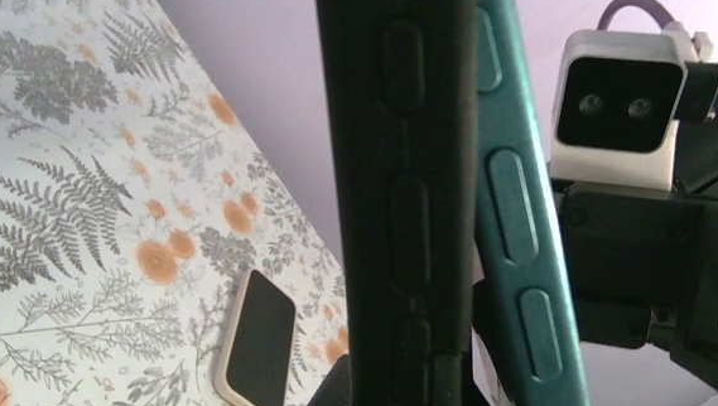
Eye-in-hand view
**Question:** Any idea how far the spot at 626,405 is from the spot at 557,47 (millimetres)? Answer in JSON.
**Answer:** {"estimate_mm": 546}

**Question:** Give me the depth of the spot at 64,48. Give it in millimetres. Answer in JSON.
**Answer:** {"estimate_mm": 515}

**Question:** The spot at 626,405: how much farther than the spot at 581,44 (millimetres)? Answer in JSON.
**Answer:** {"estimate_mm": 611}

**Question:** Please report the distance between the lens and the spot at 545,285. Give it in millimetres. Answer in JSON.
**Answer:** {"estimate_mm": 61}

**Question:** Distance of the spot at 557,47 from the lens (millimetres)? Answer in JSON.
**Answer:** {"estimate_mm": 689}

